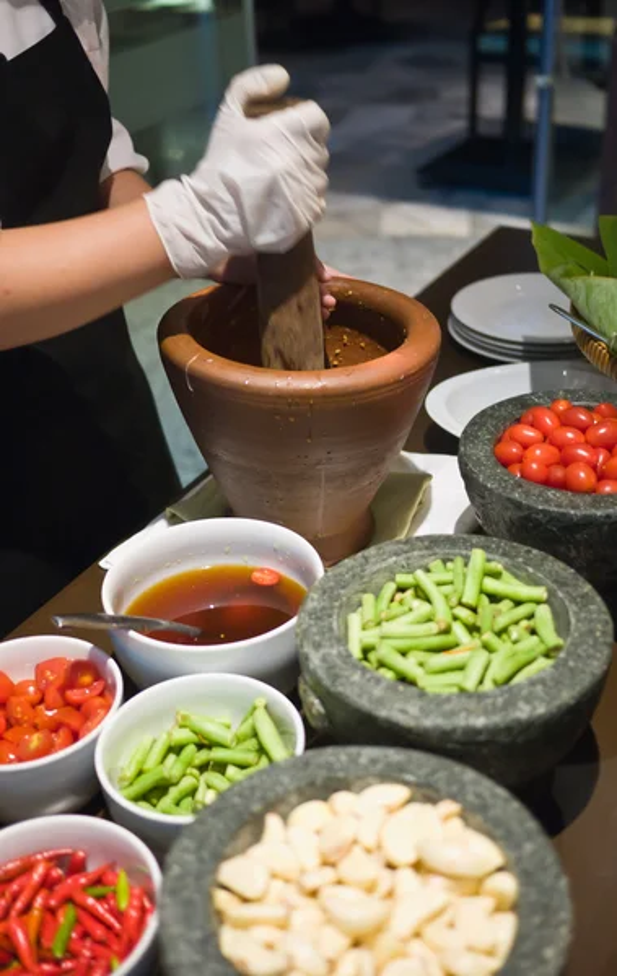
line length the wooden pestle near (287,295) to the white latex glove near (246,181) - 84 mm
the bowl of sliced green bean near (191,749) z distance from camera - 975 mm
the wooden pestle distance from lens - 1148 mm
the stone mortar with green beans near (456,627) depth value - 987 mm
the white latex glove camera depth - 1115 mm
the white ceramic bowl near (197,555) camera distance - 1128 mm
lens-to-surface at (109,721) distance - 972 mm
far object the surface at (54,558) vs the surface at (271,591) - the surface at (54,558)
